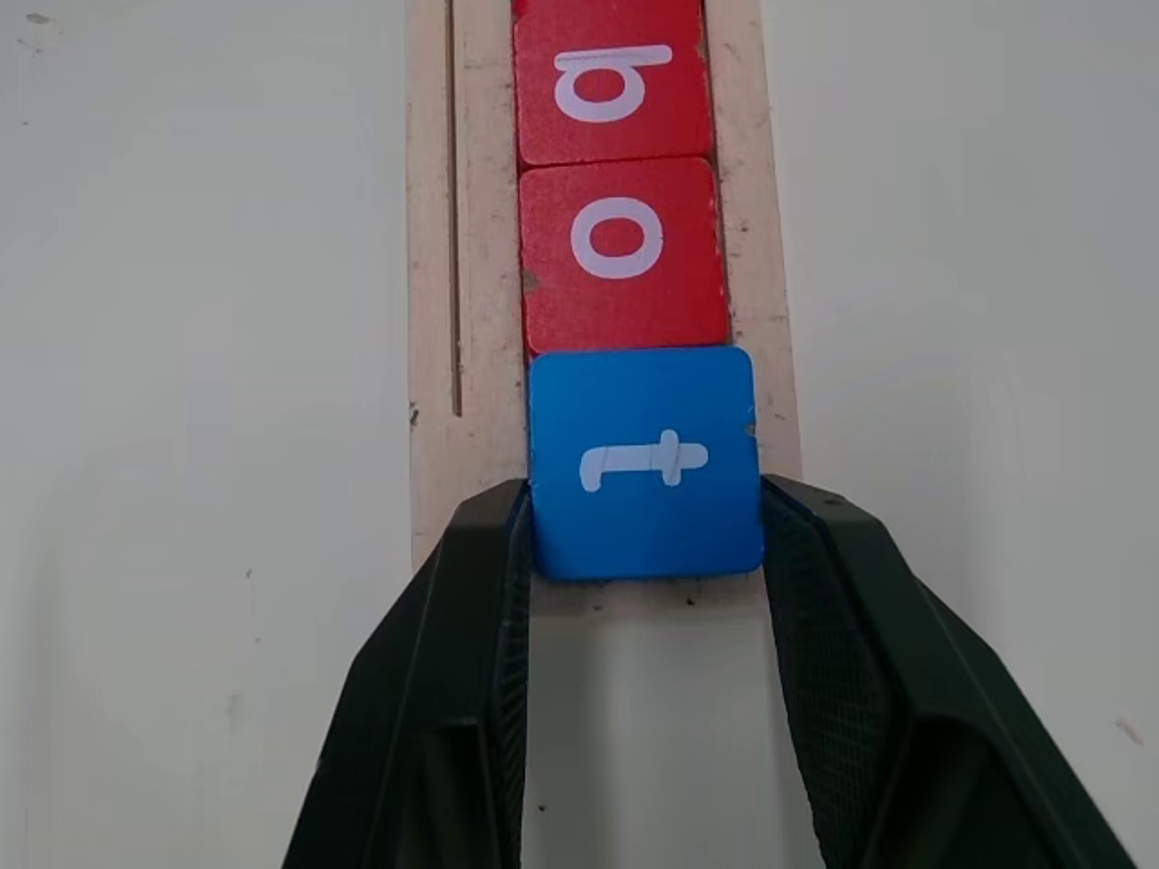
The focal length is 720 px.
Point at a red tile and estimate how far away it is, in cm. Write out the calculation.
Pixel: (622, 252)
Edge pixels: (522, 260), (717, 250)
Size in the image = √((717 - 522)² + (260 - 250)²) = 195 px
True size ≈ 2.9 cm
Depth = focal length × true size / size in the image = 720 × 2.9 / 195 = 10.7 cm
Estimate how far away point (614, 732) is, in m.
0.104
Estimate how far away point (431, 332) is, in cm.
11.3
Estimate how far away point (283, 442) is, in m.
0.121
